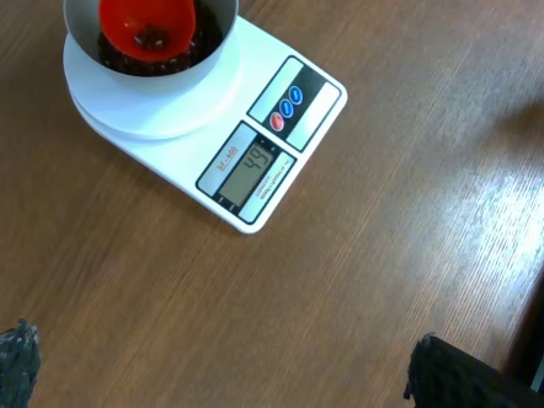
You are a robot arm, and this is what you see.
Depth-wise, along the approach, the scale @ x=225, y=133 lies in front of the fingers by 24.6 cm.
The approach-axis offset between the TCP and the scoop is 20.5 cm.
For the TCP to aim directly at the scoop, the required in-plane correction is 5.8 cm to the left and 7.6 cm up.
